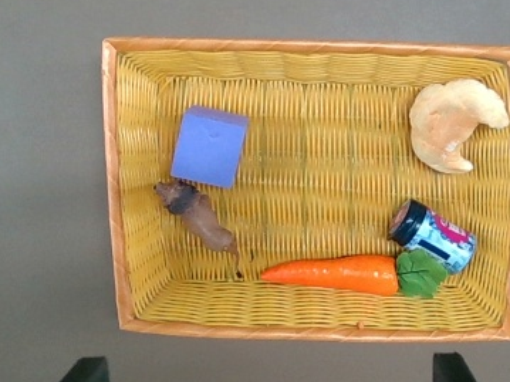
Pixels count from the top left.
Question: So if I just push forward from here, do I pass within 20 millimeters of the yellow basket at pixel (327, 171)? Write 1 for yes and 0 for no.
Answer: 0

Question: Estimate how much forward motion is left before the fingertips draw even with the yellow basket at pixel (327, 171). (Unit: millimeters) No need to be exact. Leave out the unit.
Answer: 416

